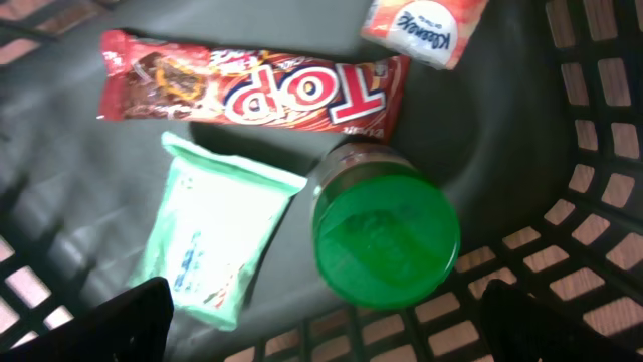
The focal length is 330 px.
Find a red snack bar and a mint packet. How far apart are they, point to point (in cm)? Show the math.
Red snack bar: pixel (184, 81), depth ≈ 18.4 cm
Mint packet: pixel (228, 192), depth ≈ 19.5 cm
Difference in the image plane ≈ 6.7 cm
Depth difference = 19.5 - 18.4 = 1.1 cm
Total distance = sqrt(difference in the image plane^2 + depth difference^2) = sqrt(6.7^2 + 1.1^2) = 6.8 cm
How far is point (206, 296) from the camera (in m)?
0.21
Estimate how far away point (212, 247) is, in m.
0.20
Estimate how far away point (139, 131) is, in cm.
20.9
